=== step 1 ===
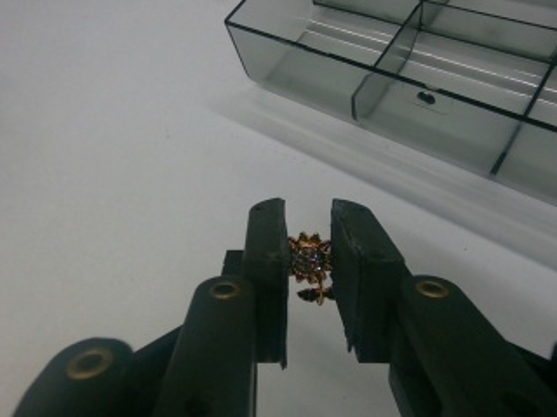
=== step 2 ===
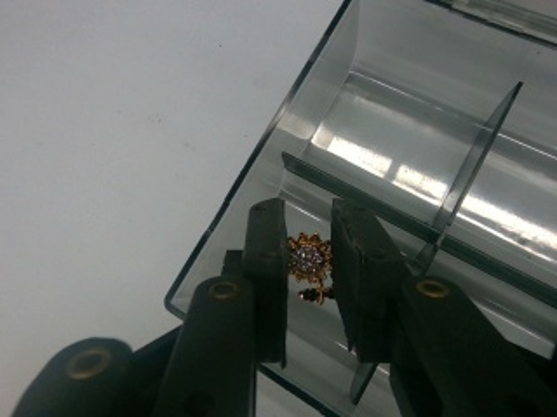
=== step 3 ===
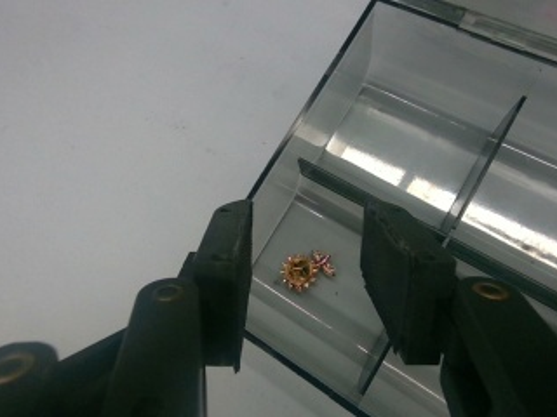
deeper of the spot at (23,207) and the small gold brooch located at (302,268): The spot at (23,207).
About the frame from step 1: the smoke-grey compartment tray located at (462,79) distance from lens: 17.2cm.
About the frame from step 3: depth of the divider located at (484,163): 15.1cm.
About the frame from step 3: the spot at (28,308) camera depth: 17.7cm.
